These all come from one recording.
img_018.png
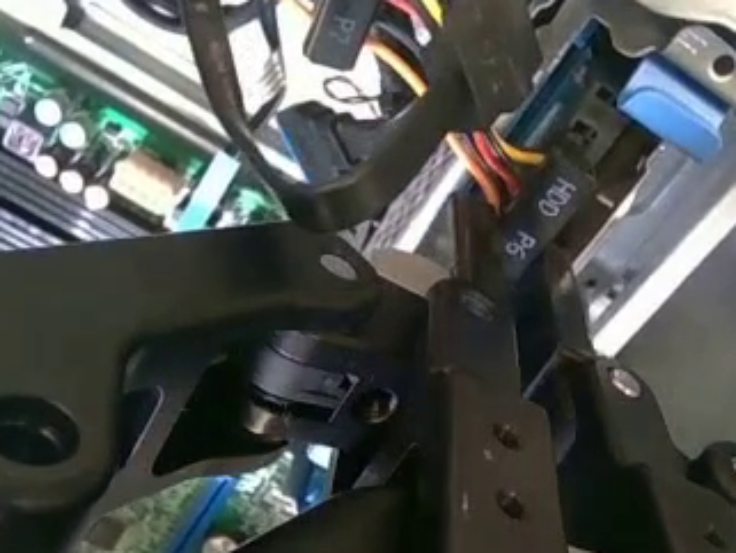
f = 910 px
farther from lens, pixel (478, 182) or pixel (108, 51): pixel (108, 51)
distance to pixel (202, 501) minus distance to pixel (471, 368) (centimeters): 29.2
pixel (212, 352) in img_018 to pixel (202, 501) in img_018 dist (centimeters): 31.7
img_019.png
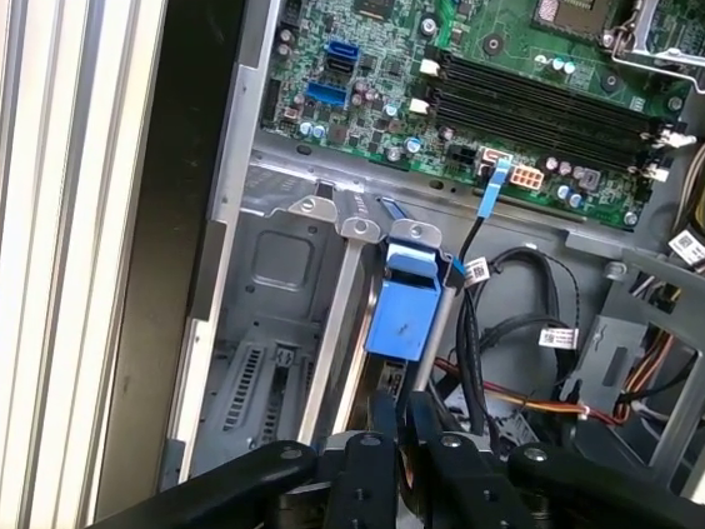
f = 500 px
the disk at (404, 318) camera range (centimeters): 17.2
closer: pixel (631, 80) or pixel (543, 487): pixel (543, 487)
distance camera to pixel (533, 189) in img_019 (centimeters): 30.4
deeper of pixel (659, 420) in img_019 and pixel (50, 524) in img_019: pixel (50, 524) in img_019
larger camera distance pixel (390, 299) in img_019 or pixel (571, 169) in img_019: pixel (571, 169) in img_019
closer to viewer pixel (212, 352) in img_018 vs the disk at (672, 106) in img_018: pixel (212, 352) in img_018
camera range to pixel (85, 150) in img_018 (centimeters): 31.5
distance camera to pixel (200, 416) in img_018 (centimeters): 10.5
